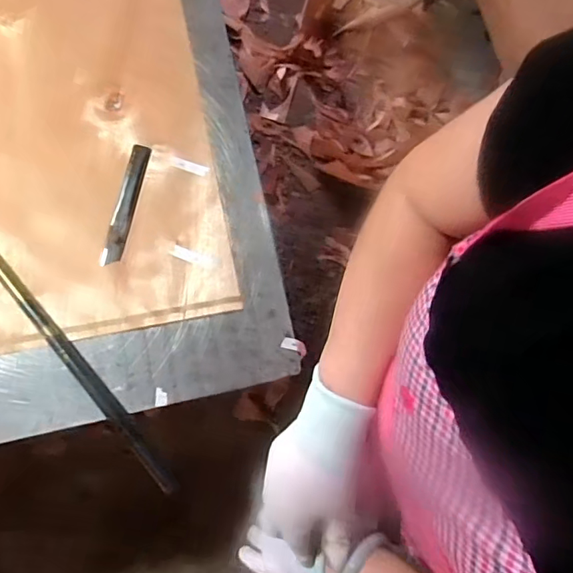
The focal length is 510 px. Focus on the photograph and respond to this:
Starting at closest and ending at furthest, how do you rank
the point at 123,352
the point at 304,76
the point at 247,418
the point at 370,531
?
1. the point at 370,531
2. the point at 123,352
3. the point at 247,418
4. the point at 304,76

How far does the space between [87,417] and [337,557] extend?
12.44 inches

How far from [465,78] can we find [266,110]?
625mm

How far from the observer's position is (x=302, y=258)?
58.45 inches

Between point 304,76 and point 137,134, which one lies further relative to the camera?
point 304,76

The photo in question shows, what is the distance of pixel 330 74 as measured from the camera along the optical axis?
1.550 m

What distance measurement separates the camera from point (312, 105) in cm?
154.7

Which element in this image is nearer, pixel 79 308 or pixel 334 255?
pixel 79 308

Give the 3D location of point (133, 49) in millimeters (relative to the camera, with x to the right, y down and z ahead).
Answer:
(-208, -321, 683)

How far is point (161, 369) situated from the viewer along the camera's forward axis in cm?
62.3

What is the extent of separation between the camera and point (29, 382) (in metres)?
0.602

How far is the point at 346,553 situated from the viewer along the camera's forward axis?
1.538 feet

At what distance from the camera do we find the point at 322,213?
1.510 meters

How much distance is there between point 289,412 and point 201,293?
821 millimetres

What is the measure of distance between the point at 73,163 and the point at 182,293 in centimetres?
22.0

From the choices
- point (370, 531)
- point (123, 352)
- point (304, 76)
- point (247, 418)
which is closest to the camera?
point (370, 531)

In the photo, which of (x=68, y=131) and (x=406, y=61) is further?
(x=406, y=61)

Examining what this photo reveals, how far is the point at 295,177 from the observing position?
1.498 m

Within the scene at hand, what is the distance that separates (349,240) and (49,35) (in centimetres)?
98.6

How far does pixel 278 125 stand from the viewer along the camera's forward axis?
5.030 feet

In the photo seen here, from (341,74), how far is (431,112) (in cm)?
29.9

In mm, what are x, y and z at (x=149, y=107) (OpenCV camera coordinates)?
(-182, -239, 675)

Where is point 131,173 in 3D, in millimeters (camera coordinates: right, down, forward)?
(-197, -143, 643)
